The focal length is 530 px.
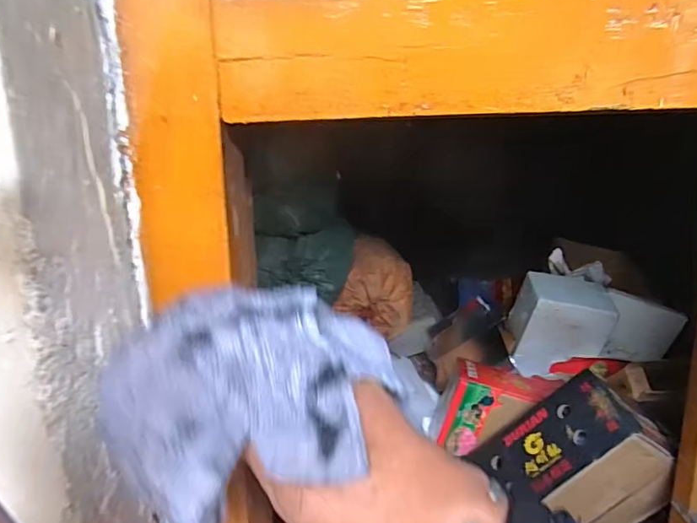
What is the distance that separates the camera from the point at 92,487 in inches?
10.22

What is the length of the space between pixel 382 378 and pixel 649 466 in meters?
1.165

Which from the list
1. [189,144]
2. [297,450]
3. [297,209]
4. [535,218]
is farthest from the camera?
[535,218]

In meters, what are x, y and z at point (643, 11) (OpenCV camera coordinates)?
(0.131, -0.111, 0.234)

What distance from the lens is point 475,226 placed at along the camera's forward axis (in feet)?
7.984

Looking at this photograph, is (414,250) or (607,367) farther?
(414,250)

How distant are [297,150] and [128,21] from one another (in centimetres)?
127.4

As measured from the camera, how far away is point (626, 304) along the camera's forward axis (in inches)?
64.12

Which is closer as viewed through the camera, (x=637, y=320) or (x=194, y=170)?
(x=194, y=170)

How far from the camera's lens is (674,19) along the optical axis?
0.233 metres

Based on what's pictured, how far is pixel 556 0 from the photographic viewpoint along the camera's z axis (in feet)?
0.784

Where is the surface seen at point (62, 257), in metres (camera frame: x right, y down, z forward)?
(-0.125, -0.001, 0.239)

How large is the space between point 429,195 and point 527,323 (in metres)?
1.020

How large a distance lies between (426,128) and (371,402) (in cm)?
220.8

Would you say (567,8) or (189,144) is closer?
(567,8)

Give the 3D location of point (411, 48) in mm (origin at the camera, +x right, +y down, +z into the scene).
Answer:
(30, -99, 251)

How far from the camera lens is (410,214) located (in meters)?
2.511

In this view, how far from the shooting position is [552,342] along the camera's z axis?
159.4 cm

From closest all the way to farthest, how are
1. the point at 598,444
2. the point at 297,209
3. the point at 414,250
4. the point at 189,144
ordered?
the point at 189,144, the point at 598,444, the point at 297,209, the point at 414,250

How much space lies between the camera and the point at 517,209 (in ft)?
7.556

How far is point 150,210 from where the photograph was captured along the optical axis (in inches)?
11.31

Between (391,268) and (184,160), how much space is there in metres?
1.676

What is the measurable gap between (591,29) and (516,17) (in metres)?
0.034
